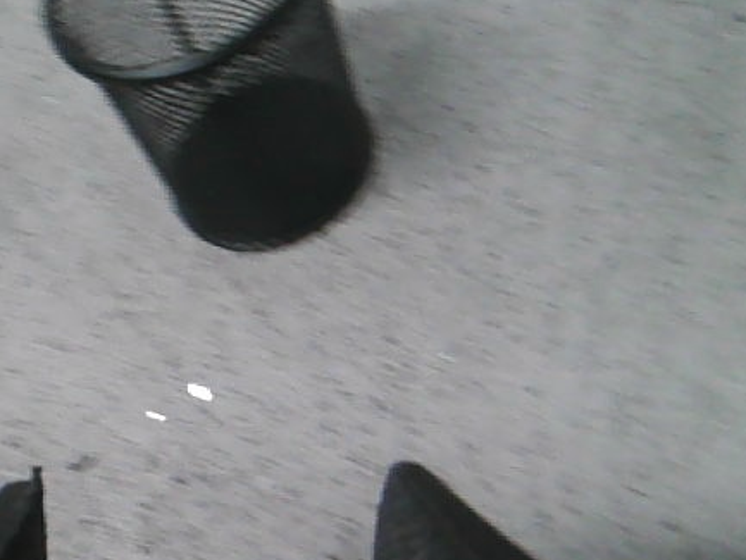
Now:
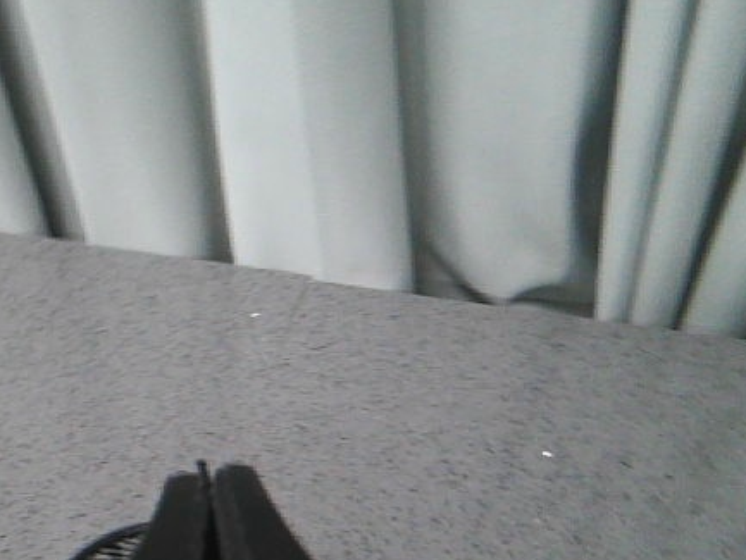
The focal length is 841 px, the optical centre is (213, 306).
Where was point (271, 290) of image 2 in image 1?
out of view
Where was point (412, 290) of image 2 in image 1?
out of view
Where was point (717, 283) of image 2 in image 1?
out of view
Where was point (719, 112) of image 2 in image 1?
out of view
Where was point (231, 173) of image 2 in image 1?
out of view
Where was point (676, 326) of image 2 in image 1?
out of view
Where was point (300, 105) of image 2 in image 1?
out of view
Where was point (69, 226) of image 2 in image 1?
out of view
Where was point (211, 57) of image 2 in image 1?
out of view
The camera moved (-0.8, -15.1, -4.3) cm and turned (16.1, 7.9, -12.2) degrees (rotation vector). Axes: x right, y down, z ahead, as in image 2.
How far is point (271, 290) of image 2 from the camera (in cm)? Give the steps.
Match in image 1: out of view, so can't triangulate
Depth ≈ 58.1 cm
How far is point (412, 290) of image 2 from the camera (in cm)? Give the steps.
Match in image 1: out of view, so can't triangulate
Depth ≈ 58.9 cm
